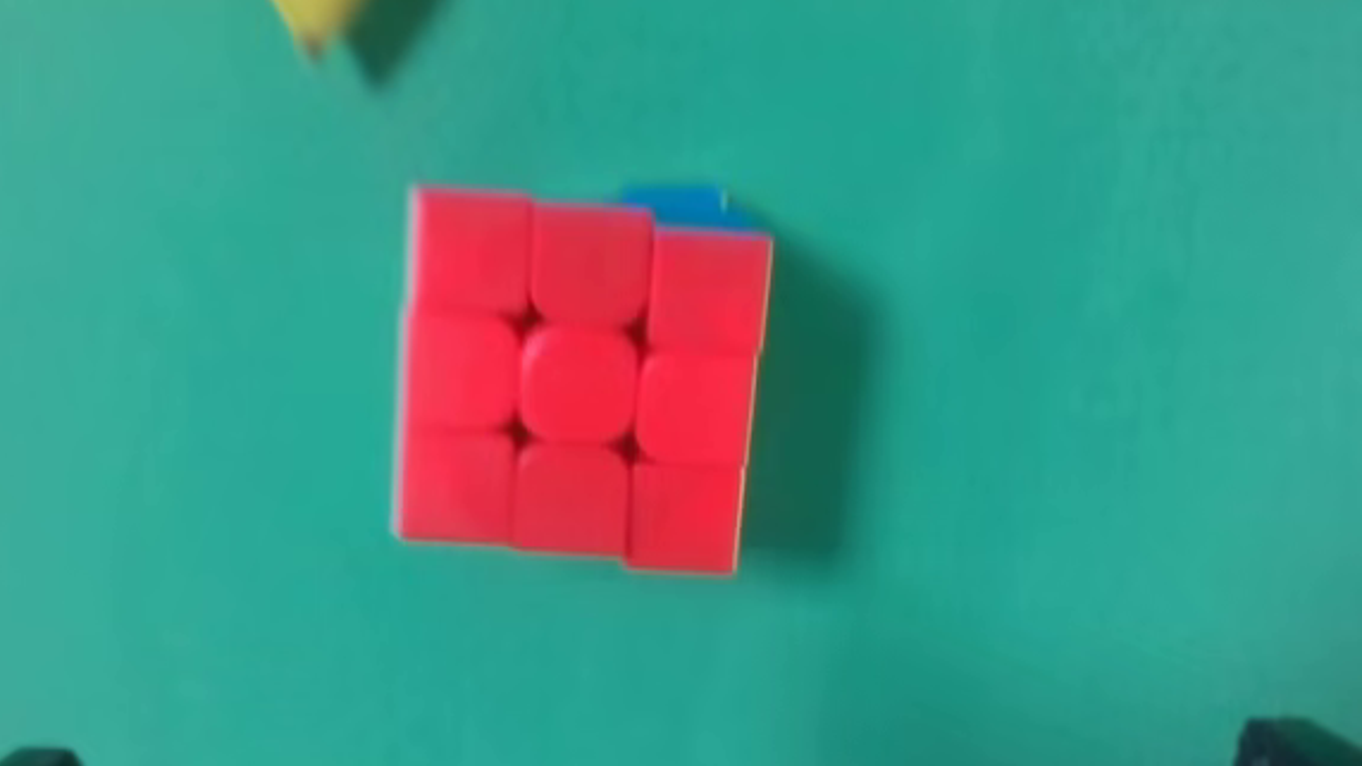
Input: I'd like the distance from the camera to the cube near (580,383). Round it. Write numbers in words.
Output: twenty-four centimetres
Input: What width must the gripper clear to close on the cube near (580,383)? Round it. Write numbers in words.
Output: six centimetres
